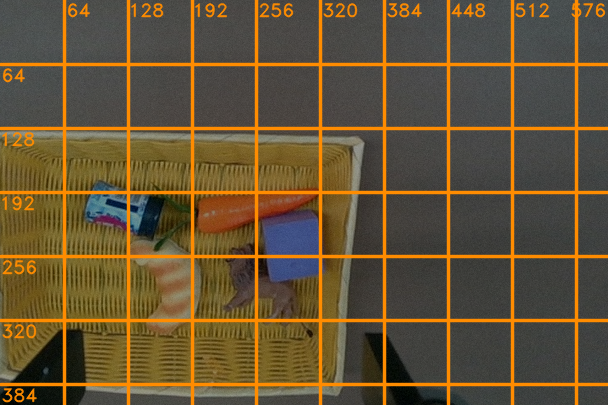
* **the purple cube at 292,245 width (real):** 61 millimetres.
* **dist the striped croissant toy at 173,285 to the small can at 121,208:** 105 millimetres.
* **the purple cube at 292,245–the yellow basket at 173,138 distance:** 168 millimetres.
